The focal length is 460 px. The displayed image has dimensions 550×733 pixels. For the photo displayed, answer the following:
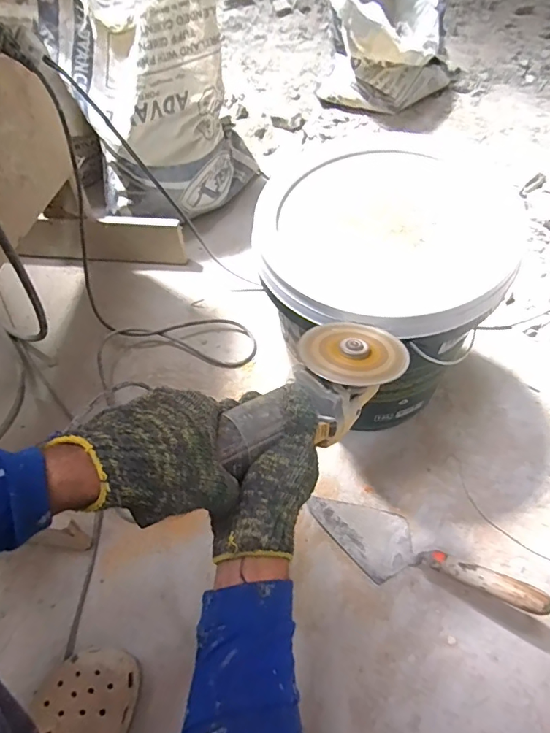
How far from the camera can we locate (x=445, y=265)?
51.2cm

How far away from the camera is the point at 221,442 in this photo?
0.367 metres

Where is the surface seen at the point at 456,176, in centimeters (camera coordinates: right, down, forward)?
(22.0, -22.7, 57.8)

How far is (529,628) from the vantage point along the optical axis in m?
0.585

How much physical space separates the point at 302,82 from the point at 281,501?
56.65 inches

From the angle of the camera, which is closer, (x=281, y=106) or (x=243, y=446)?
(x=243, y=446)

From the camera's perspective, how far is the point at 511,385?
0.774 meters

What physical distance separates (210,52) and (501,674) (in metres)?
1.081

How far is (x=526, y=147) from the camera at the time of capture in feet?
3.852

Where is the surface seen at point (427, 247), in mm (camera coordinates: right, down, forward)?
(172, -132, 532)

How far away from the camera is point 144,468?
291mm

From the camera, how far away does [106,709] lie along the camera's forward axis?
1.736 ft

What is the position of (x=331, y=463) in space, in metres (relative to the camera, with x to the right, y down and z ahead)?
(0.091, 0.158, 0.735)

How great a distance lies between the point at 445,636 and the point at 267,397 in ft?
1.432

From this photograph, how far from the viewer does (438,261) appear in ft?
1.700

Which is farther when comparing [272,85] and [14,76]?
[272,85]

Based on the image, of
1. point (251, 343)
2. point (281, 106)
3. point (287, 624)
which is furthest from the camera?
point (281, 106)

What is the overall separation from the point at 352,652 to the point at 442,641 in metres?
0.118

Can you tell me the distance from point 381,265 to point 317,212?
4.33 inches

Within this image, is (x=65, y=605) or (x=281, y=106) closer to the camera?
(x=65, y=605)

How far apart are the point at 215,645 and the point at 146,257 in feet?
2.699

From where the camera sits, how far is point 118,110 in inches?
35.01

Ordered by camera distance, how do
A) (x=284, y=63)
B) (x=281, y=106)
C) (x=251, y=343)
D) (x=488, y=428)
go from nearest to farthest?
(x=488, y=428) → (x=251, y=343) → (x=281, y=106) → (x=284, y=63)
